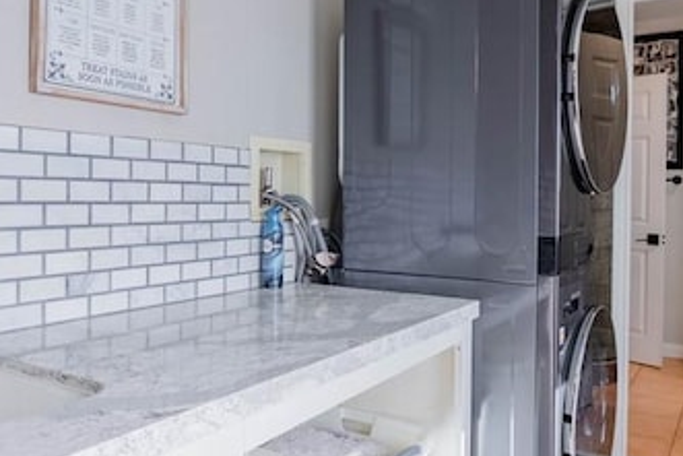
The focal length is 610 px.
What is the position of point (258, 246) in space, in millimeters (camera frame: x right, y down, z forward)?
(-231, 51, 1772)

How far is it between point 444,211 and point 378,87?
0.42m

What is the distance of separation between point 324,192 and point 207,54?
63cm

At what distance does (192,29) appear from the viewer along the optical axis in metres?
1.55

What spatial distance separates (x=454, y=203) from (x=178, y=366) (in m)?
0.88

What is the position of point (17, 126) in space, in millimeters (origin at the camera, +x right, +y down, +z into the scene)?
(-612, -195, 1207)

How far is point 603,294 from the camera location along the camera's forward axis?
1928 millimetres

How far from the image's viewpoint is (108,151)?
4.47 ft

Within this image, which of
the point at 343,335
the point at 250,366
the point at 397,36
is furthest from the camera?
the point at 397,36

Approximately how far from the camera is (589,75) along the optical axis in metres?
1.51

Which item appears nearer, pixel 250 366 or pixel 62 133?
pixel 250 366

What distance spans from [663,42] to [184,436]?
4.63 meters

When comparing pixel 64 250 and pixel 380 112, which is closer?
pixel 64 250

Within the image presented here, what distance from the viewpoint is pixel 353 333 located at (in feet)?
3.83

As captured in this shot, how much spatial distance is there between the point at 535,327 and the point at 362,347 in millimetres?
599

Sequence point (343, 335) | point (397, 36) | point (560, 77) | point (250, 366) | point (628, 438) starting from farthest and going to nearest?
point (628, 438) > point (397, 36) > point (560, 77) > point (343, 335) > point (250, 366)

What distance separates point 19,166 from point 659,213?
4.18 meters

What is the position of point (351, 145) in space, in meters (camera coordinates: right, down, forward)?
(0.04, -0.25, 1.80)

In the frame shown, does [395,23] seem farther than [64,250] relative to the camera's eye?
Yes

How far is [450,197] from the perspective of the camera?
1.59 metres

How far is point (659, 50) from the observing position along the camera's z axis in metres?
4.26

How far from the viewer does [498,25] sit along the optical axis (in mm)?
1479

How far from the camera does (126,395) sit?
0.81m
